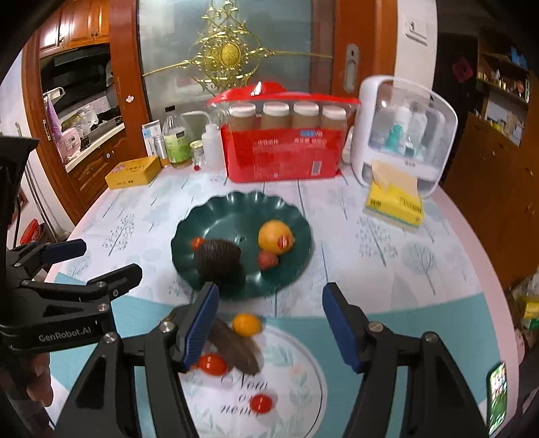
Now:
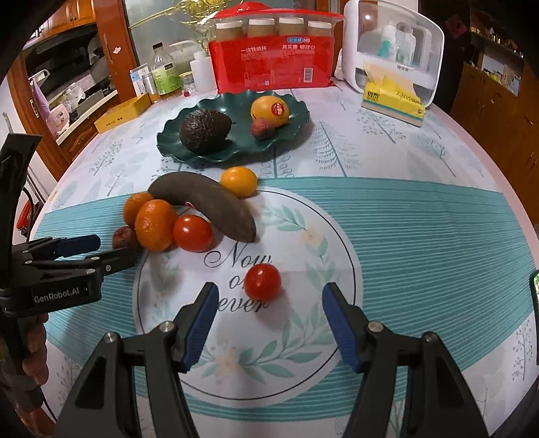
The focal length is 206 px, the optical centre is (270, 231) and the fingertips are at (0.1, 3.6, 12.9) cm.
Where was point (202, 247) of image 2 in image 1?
[220, 374]
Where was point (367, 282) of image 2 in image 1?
[330, 403]
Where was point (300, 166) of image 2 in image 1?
[296, 304]
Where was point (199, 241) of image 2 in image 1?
[218, 374]
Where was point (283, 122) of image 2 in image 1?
[287, 250]
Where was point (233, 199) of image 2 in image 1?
[242, 339]
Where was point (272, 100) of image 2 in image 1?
[279, 231]
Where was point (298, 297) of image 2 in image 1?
[282, 409]
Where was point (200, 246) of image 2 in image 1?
[218, 374]
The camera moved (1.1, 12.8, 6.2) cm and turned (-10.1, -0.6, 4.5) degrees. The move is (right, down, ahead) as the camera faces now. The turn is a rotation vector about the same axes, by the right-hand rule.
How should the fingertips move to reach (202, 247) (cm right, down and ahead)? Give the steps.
In image 1: (220, 374)
Lens distortion: too large to triangulate
Depth ≈ 16.7 cm
Right of the camera ≈ -5.7 cm
Down from the camera ≈ 1.3 cm
Offset = (right, down, depth) − fingertips = (-5.7, 1.3, 16.7) − (0.1, 3.6, 12.9) = (-5.8, -2.3, 3.8) cm
If I closed now, would that point be between the fingertips? no
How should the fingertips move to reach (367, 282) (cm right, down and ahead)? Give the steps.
In image 1: (330, 403)
Lens distortion: too large to triangulate
Depth ≈ 15.1 cm
Right of the camera ≈ 7.9 cm
Down from the camera ≈ 4.1 cm
Offset = (right, down, depth) − fingertips = (7.9, 4.1, 15.1) − (0.1, 3.6, 12.9) = (7.8, 0.5, 2.2) cm
If I closed now, would that point be between the fingertips? no
